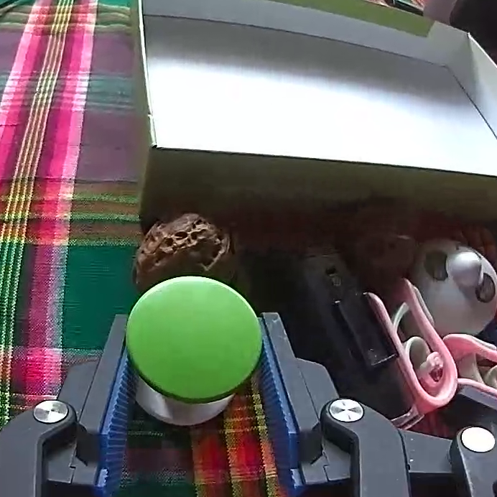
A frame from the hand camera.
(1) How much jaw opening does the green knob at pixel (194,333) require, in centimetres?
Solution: 3.2 centimetres
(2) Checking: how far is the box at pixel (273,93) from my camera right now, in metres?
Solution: 0.214 metres
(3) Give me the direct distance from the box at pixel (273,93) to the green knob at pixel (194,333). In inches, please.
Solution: 5.8 inches
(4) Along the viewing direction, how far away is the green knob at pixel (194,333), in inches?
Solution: 4.1 inches
